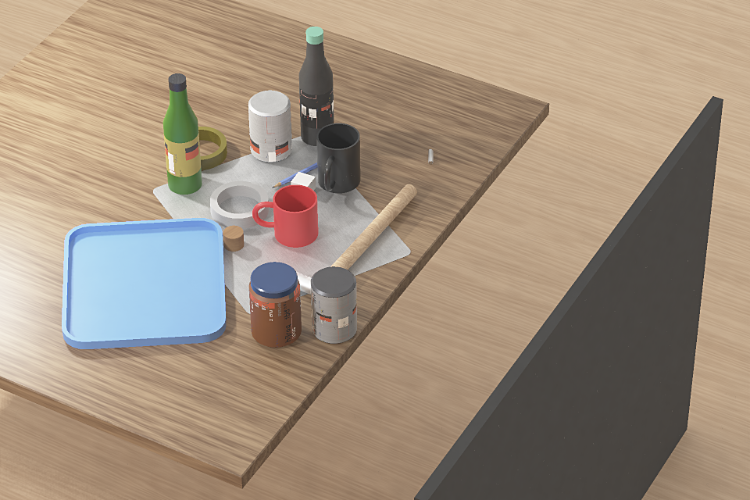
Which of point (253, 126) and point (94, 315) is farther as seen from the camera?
point (253, 126)

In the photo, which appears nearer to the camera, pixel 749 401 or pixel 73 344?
pixel 73 344

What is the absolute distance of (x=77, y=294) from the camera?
4.050m

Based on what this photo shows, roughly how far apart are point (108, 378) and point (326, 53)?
3.063 feet

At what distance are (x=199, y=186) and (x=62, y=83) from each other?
40.8 centimetres

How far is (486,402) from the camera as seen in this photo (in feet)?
12.083

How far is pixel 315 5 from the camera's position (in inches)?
231.02

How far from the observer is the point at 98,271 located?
4.093 metres

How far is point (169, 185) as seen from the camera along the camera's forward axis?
4252mm

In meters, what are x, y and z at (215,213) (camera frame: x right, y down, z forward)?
(-0.275, -0.062, 4.180)

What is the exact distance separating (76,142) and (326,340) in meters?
0.701

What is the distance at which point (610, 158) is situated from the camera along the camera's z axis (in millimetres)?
5421

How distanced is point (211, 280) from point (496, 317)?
1095 millimetres

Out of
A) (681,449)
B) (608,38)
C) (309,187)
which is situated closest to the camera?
(309,187)

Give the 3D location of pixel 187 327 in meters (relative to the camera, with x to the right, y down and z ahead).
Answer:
(-0.308, 0.127, 3.987)

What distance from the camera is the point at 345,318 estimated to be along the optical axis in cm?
392.5

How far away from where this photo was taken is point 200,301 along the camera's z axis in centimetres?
403.4

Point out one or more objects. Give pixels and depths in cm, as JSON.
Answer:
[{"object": "mug", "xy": [292, 216], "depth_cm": 409.4}, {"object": "bottle", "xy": [181, 140], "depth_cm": 416.8}]
